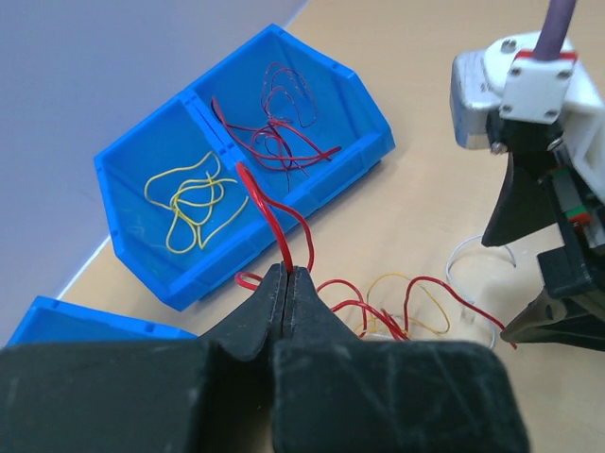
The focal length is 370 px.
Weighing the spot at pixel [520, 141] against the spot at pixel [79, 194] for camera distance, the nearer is the spot at pixel [520, 141].
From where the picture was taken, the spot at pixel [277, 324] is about 8.7 centimetres away.
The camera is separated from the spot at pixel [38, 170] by 47.9 centimetres.
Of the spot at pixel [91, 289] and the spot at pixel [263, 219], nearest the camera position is the spot at pixel [263, 219].
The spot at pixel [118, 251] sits 36.3 centimetres from the camera.
